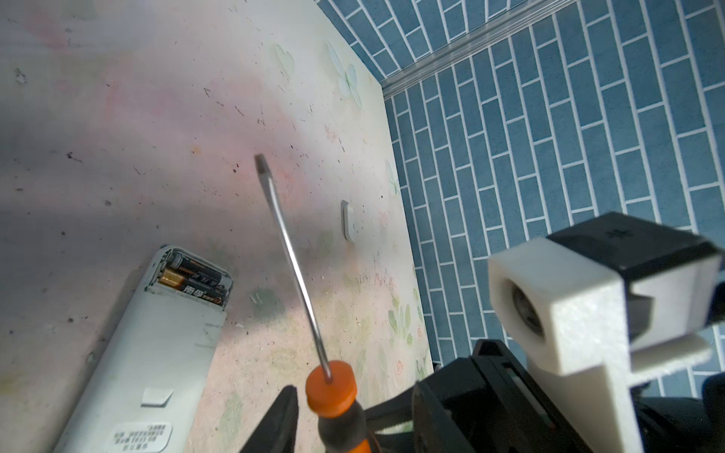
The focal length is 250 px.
Input: Report the point-to-point distance between the point at (513, 153) and the point at (316, 270). Give it in inches. Tell me briefly.
Output: Around 21.6 inches, point to point.
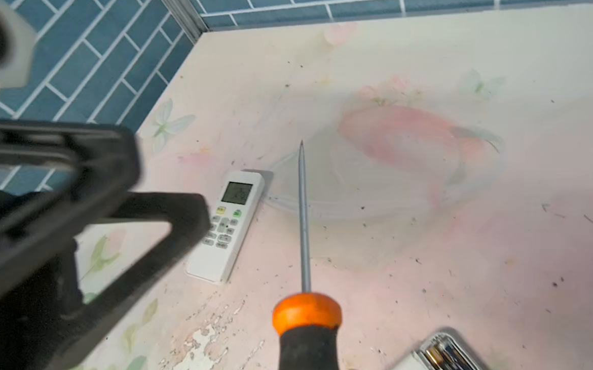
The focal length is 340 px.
Input: Report the point-to-point distance between the point at (494, 305) and the point at (423, 367). Give it in inches. Tell me briefly.
Output: Around 2.9 inches, point to point.
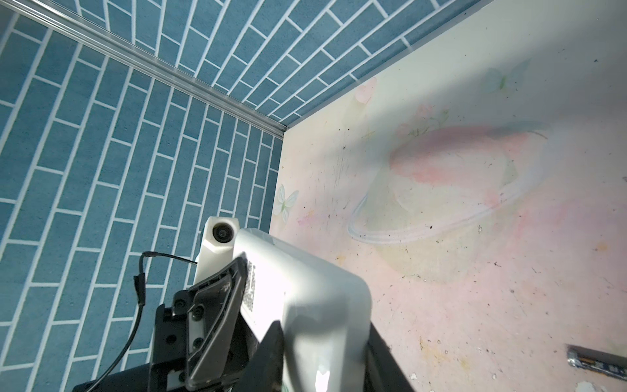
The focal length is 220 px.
Input: Report the point-to-point distance between the remote control at (305, 288) and the point at (388, 95). Give it in inches. Tell me briefly.
Output: Around 15.5 inches, point to point.
